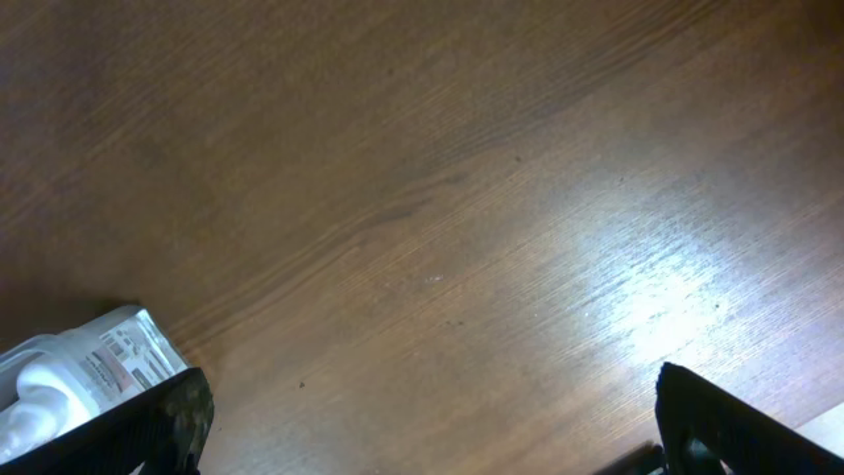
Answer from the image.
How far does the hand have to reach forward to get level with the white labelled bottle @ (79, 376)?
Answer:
about 13.4 cm
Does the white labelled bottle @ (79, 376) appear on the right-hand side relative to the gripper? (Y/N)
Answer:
N
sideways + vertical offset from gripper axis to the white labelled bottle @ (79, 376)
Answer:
left by 21.6 cm, down by 12.2 cm
